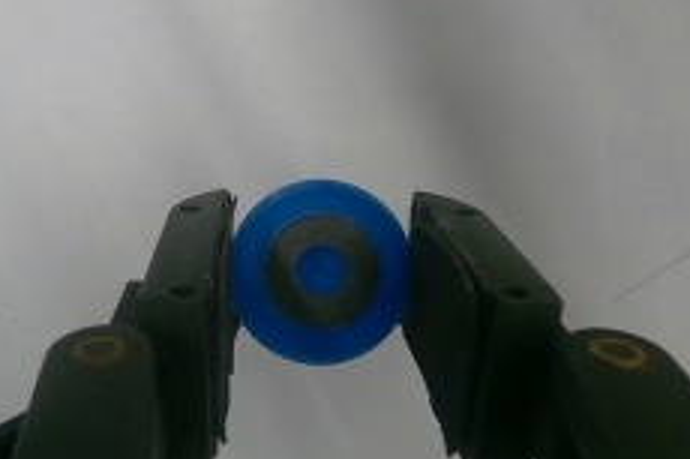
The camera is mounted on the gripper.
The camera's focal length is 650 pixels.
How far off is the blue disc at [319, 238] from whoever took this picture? ~9.0 centimeters.
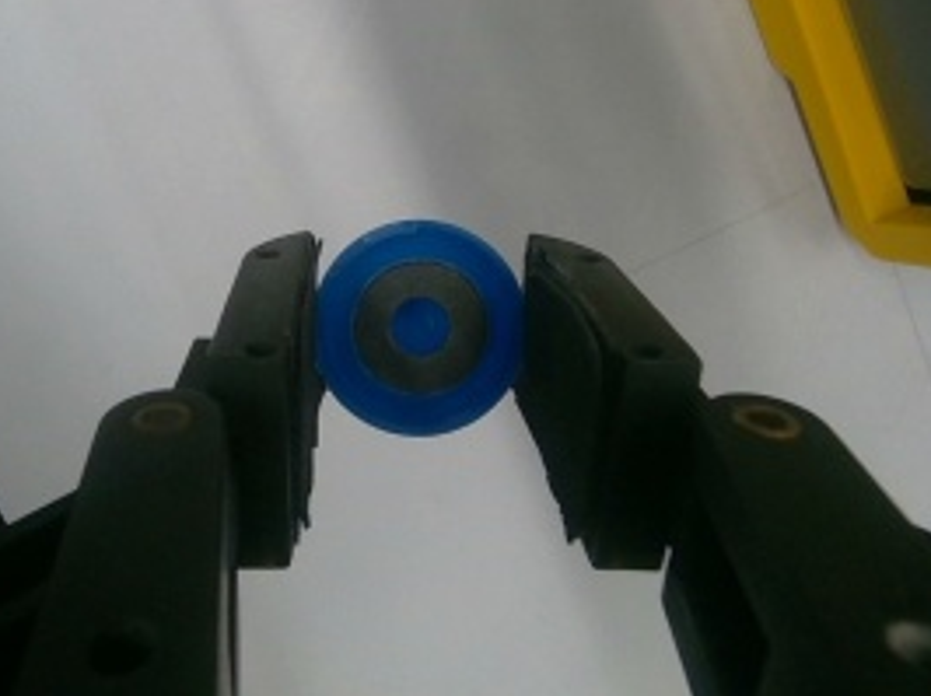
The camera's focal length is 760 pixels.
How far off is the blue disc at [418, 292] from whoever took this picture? ~9.0 centimeters.
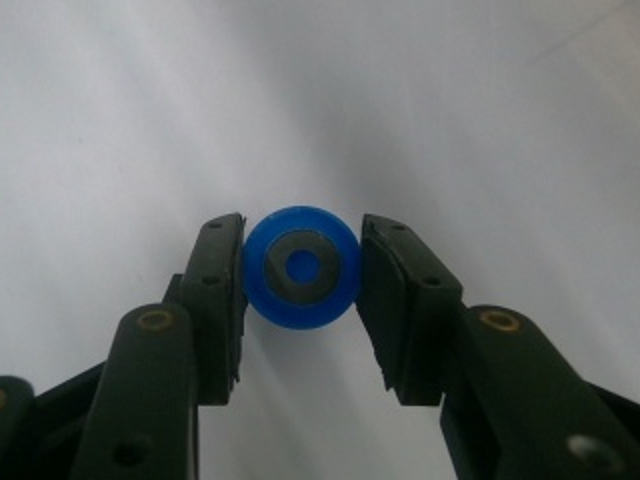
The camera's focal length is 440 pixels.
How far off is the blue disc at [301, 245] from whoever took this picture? ~9.0 centimeters.
